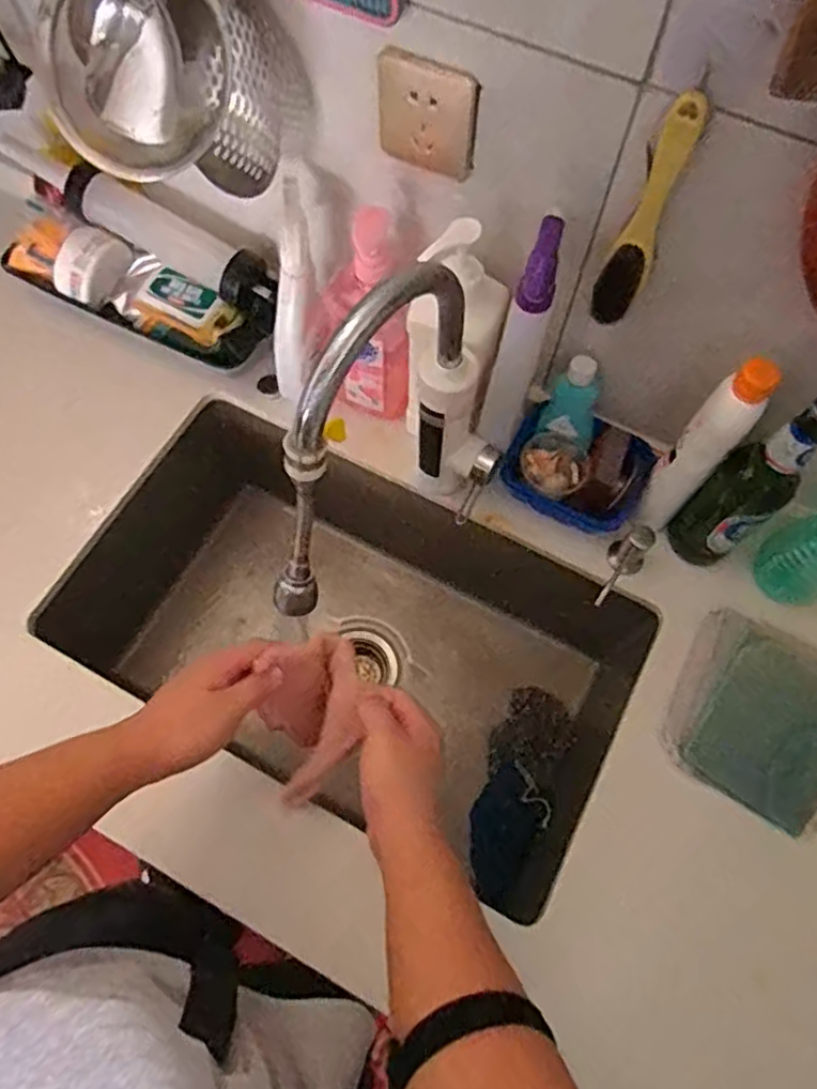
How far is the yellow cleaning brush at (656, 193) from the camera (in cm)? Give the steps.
Edge pixels: (696, 88), (603, 326)
Physical size parallel to the image plane ≈ 19.5 cm
Apparent size = √((696 - 603)² + (326 - 88)²) = 256 px
Focal length ≈ 700 px
Depth = focal length × physical size / apparent size = 700 × 19.5 / 256 = 53.3 cm
